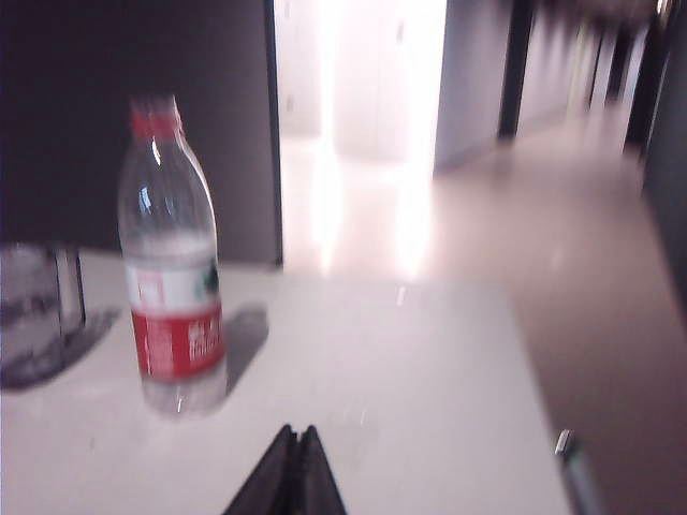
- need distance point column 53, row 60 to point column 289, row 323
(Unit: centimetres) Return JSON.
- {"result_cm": 138.6}
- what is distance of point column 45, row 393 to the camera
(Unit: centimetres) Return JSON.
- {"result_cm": 41.3}
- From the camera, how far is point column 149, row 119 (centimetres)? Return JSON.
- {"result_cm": 31.3}
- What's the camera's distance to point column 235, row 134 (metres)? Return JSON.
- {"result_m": 2.394}
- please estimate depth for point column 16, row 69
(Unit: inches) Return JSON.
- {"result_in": 53.0}
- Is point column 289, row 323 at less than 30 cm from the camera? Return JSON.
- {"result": false}
